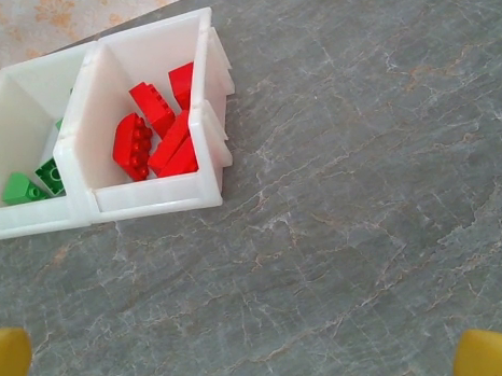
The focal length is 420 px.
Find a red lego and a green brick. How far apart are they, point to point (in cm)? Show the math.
Red lego: at (134, 136), depth ≈ 38.9 cm
Green brick: at (21, 190), depth ≈ 39.9 cm
Gap across the image ≈ 12.2 cm
Depth gap = 39.9 - 38.9 = 1.0 cm
Distance = √(gap across the image² + depth gap²) = √(12.2² + 1.0²) = 12.2 cm
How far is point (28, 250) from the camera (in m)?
0.405
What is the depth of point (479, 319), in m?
0.253
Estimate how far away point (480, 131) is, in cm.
31.7
